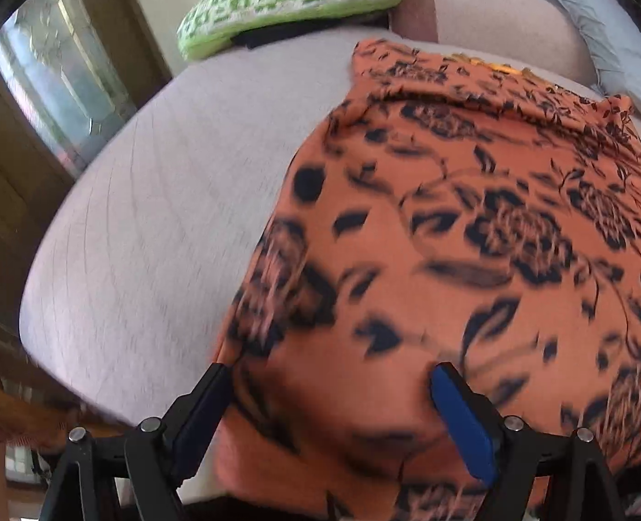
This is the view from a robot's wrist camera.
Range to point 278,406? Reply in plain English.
The depth at point 278,406 is 4.1 inches.
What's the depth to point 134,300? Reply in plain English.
Point 134,300 sits 6.0 inches from the camera.
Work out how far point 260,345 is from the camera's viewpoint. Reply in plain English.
By my estimate, point 260,345 is 4.5 inches from the camera.
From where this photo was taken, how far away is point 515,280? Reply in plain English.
Seen from the camera, point 515,280 lies at a depth of 4.5 inches.
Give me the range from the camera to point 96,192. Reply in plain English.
The distance between the lens and point 96,192 is 10.4 inches.
